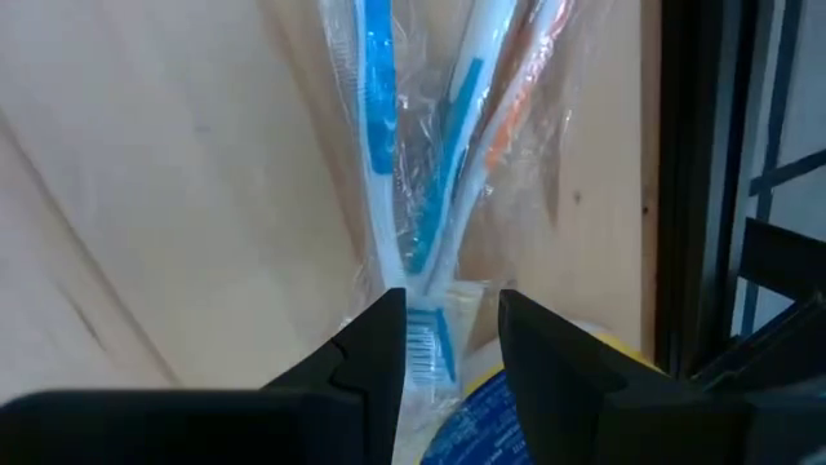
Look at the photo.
> which direction should the robot hand go, and how much, to face the toothbrush seen at column 494, row 147 straight on
(Unit: centimeters)
right by 1.4 centimetres / up by 3.6 centimetres
> Would moving the gripper 2 centimetres in its pointing direction leave it still before the toothbrush seen at column 494, row 147? Yes or no?
yes
